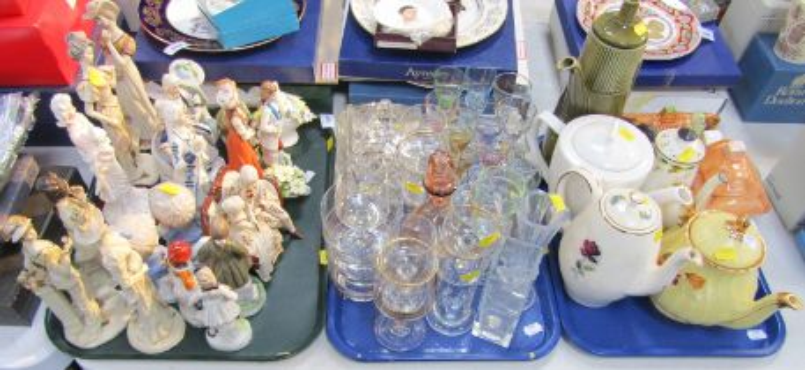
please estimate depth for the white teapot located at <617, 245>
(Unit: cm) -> Maybe 142.6 centimeters.
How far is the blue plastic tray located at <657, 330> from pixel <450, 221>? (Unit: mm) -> Just about 331 millimeters.
